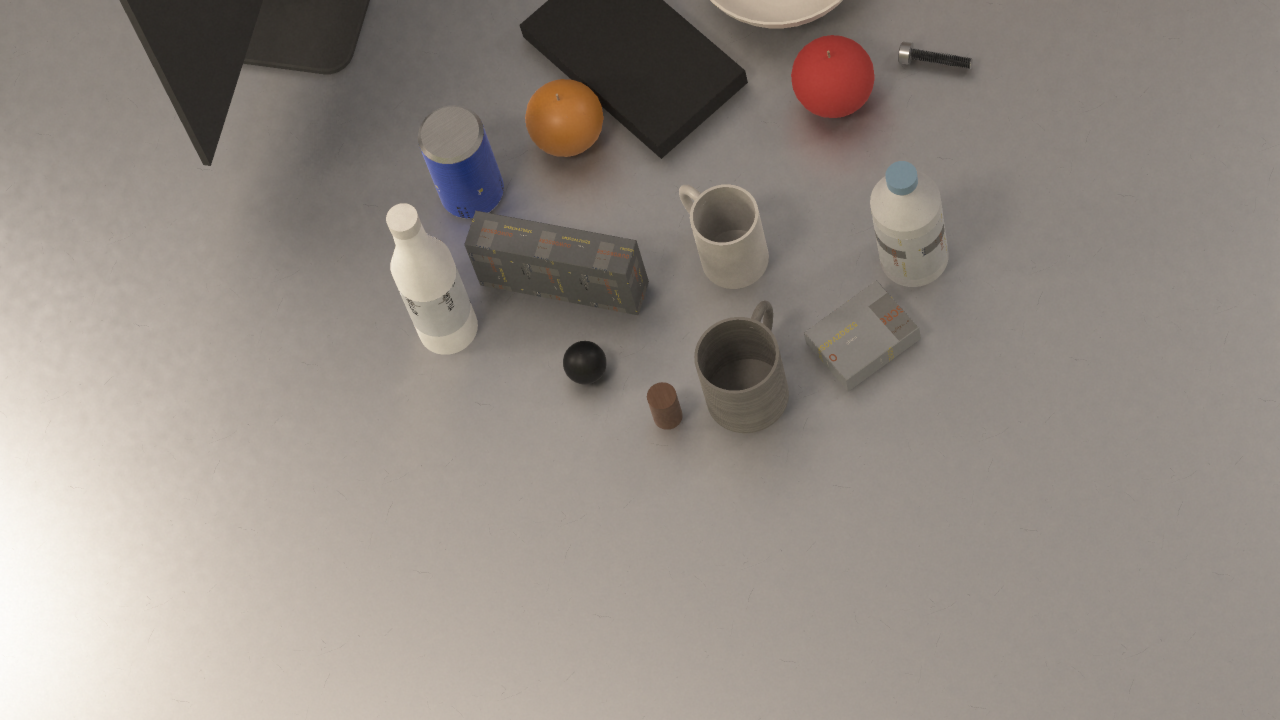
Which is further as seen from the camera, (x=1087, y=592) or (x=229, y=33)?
(x=229, y=33)

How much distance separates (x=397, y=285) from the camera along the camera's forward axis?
137.32 inches

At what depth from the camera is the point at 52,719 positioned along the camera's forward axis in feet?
11.413

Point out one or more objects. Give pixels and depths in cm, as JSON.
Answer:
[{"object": "cylinder", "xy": [664, 405], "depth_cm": 348.2}, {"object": "box", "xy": [638, 64], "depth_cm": 367.9}]

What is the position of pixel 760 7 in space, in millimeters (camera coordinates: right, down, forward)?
(123, -360, 3712)

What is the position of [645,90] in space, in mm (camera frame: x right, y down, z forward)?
(6, -272, 3664)

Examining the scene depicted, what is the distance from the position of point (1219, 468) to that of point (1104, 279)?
0.752ft

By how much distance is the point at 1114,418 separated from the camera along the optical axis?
3460 mm

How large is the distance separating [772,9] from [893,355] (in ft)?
1.374

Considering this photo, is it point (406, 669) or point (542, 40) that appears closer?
point (406, 669)

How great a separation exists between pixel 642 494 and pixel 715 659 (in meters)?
0.187

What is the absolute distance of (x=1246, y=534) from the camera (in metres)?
3.389

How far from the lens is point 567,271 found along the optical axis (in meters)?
3.534

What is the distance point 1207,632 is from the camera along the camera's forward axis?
3.352 m

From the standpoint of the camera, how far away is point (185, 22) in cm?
350.5

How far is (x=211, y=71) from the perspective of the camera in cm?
359.4

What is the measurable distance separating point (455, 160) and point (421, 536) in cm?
36.9
